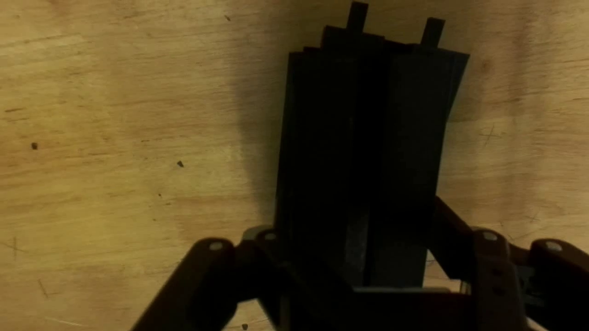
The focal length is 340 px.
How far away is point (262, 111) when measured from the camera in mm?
211

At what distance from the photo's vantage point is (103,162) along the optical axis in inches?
8.71

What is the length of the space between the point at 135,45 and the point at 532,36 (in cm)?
23.1

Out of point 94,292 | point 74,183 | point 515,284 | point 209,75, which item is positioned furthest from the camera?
point 94,292

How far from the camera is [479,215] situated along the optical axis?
0.779ft

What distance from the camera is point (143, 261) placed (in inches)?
9.75

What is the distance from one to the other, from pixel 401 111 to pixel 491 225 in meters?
0.152

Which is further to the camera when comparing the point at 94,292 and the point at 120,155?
the point at 94,292

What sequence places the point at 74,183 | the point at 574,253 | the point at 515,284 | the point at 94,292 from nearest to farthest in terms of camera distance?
the point at 515,284 < the point at 574,253 < the point at 74,183 < the point at 94,292

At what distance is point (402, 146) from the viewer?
0.480 feet

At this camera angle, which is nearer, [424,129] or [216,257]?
[216,257]

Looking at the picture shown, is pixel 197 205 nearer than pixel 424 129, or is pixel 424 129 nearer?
pixel 424 129

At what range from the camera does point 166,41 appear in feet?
0.642

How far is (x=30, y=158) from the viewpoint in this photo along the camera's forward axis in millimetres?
220

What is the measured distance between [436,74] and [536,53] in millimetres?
110

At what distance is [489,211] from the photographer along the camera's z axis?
23.6 centimetres

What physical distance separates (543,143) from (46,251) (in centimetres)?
35.0

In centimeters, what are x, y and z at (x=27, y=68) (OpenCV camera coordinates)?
(-15.9, -5.9, 20.0)

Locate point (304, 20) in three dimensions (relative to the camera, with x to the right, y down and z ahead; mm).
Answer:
(5, -84, 193)

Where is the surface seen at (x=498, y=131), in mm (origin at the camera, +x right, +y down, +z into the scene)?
(130, -23, 216)

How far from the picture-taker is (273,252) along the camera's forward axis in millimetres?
111

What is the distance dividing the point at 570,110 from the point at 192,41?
0.236 m

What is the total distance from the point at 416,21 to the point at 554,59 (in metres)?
0.087
